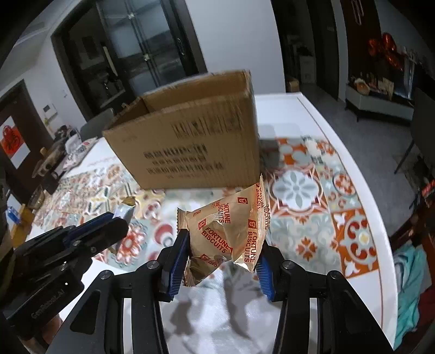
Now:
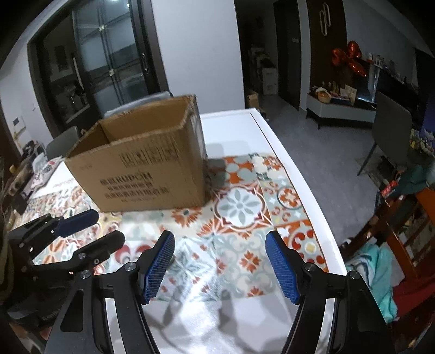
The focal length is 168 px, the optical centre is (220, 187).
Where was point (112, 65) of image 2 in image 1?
[146, 50]
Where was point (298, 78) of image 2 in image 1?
[336, 67]
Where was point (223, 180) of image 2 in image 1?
[277, 161]
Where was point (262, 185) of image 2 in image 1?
[317, 168]
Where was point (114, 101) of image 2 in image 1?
[151, 85]
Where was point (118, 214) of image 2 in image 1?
[160, 192]
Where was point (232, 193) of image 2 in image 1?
[287, 175]
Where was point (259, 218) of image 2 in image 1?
[316, 202]
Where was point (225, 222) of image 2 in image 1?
[281, 205]
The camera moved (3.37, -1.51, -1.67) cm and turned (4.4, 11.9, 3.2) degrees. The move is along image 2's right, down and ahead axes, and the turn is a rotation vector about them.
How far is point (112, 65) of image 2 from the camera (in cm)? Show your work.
In image 1: (146, 50)
Lens distortion: too large to triangulate
Depth by eye ≈ 94.5 cm
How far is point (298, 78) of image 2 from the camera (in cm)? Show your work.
In image 1: (336, 67)
Lens distortion: too large to triangulate
Depth by eye ≈ 200.6 cm
